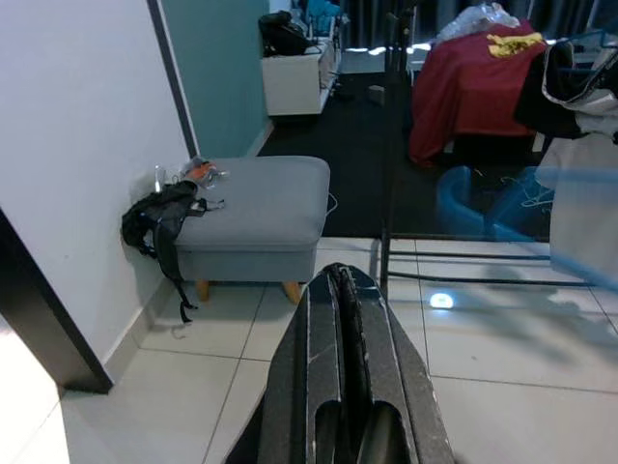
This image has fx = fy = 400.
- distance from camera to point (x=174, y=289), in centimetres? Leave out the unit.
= 138.1
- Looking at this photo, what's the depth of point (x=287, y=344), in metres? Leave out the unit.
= 0.081
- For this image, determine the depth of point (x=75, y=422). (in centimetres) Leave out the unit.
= 101.6
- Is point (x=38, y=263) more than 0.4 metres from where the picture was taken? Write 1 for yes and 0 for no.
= 1
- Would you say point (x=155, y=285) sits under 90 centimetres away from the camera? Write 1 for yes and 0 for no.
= 0
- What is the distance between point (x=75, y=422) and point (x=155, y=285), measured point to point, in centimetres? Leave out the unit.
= 43.6
